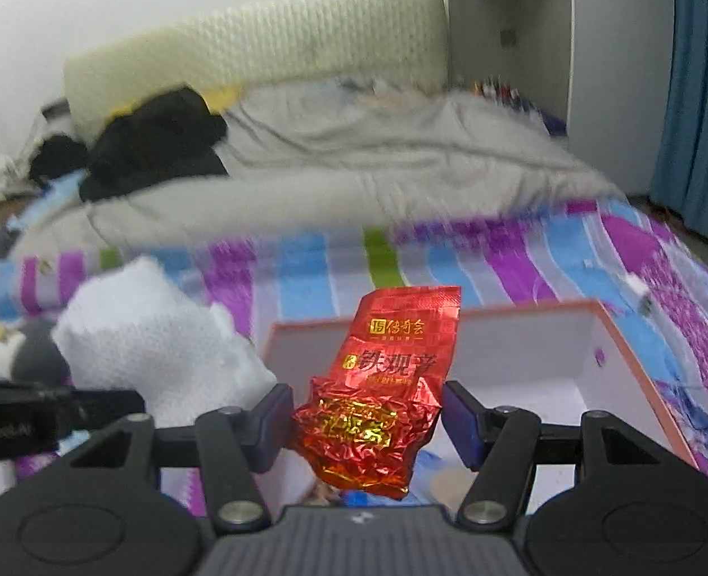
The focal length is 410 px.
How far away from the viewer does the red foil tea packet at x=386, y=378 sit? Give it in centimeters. ~14.4 centimeters
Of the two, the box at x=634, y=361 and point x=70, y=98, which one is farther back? point x=70, y=98
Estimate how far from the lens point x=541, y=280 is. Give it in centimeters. ~59.7 centimeters
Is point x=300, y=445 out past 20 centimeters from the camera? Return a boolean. false
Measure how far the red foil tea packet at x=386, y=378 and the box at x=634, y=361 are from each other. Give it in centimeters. ~28.5 centimeters
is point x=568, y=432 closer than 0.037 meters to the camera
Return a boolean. false
